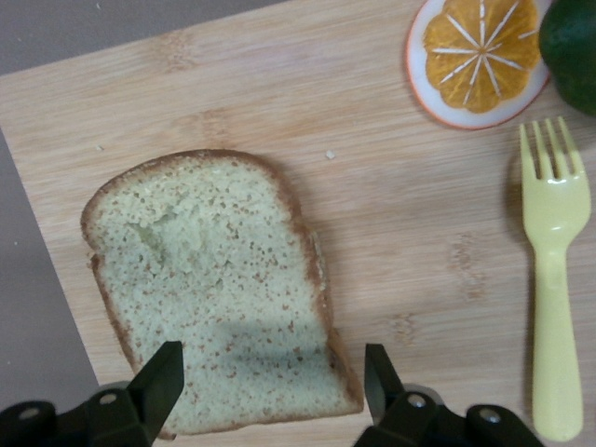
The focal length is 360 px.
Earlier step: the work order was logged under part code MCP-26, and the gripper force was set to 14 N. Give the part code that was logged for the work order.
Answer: MCP-26
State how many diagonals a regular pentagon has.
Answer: Five diagonals
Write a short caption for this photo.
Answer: A robot gripper poised over a slice of bread on a wooden board.
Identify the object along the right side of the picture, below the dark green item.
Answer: It is a pale yellow fork.
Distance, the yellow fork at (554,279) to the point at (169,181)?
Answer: About 17.8 centimeters
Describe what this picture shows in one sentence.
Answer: A black gripper reaches toward a slice of bread on a wooden board, with a yellow fork, an orange slice design on a round white piece, and a dark green object nearby.
